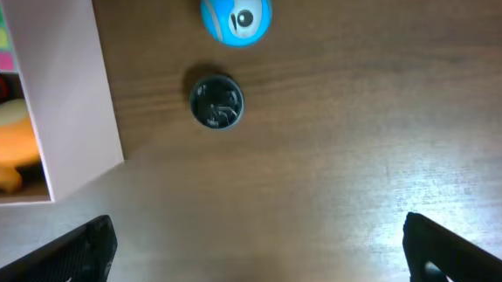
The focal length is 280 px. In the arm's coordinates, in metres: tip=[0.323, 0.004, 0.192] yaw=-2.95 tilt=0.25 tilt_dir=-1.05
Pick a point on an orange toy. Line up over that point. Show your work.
Orange toy: at (6, 149)
Where the gripper would land: (268, 124)
Offset right in the picture ~ -0.223 m
Offset up in the picture ~ -0.013 m
Picture right, in the arm's axes = (cos(yaw), sin(yaw)) = (cos(-2.95), sin(-2.95)) = (-0.982, -0.190)
Picture up, in the arm's axes = (-sin(yaw), cos(yaw)) = (0.190, -0.982)
Move = offset right * picture right + offset up * picture up = -0.223 * (-0.982, -0.190) + (-0.013) * (0.190, -0.982) = (0.217, 0.055) m
New position = tip + move = (0.323, 0.004) + (0.217, 0.055) = (0.540, 0.059) m
Distance to move = sqrt(0.217**2 + 0.055**2) = 0.224 m
Lined up to begin with (within 0.02 m)? 0.224 >= 0.02, so no
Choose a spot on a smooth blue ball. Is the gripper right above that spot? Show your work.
Smooth blue ball: at (235, 0)
Where the gripper would land: (268, 124)
Offset right in the picture ~ -0.025 m
Offset up in the picture ~ 0.107 m
Picture right, in the arm's axes = (cos(yaw), sin(yaw)) = (cos(-2.95), sin(-2.95)) = (-0.982, -0.190)
Picture up, in the arm's axes = (-sin(yaw), cos(yaw)) = (0.190, -0.982)
Move = offset right * picture right + offset up * picture up = -0.025 * (-0.982, -0.190) + 0.107 * (0.190, -0.982) = (0.045, -0.100) m
New position = tip + move = (0.323, 0.004) + (0.045, -0.100) = (0.368, -0.096) m
Distance to move = sqrt(0.045**2 + (-0.100)**2) = 0.110 m
Lined up (within 0.02 m)? 0.110 >= 0.02, so no
